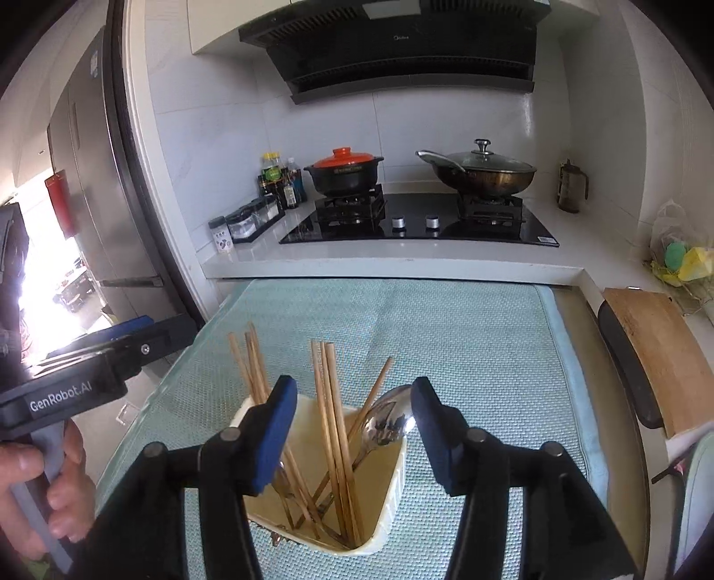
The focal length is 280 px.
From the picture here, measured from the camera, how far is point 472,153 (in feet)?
2.120

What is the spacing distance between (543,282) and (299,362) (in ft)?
1.771

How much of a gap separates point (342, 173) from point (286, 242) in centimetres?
26.1

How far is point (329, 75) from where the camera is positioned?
0.707m

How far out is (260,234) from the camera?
86.4 centimetres

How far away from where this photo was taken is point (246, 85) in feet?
2.575

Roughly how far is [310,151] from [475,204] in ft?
2.375

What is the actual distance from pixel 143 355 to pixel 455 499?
326mm

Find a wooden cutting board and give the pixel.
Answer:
(661,357)

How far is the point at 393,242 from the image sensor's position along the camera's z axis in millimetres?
645

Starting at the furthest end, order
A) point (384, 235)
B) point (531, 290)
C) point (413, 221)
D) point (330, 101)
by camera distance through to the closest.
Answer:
point (330, 101)
point (413, 221)
point (384, 235)
point (531, 290)

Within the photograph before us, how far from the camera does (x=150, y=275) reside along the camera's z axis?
0.797m

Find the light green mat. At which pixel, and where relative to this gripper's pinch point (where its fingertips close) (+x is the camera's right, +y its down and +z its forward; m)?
(469,339), offset (0.199, 0.016, 0.310)

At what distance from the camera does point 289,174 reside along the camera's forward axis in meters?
1.006

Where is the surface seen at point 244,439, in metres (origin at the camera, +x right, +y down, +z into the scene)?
(-0.035, 0.042, 0.076)

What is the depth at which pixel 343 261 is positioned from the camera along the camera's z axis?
62.2 centimetres

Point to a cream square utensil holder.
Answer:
(393,500)

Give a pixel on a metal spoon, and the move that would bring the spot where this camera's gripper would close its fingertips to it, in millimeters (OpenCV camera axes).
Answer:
(386,422), offset (27, 58, 85)

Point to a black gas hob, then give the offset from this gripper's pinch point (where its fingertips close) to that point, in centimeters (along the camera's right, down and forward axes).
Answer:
(420, 223), offset (18.3, -26.9, 58.0)

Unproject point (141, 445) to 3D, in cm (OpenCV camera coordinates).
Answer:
(-38.1, 24.5, 33.8)

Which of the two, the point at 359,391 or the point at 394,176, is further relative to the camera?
the point at 394,176

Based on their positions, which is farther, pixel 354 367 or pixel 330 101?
pixel 330 101
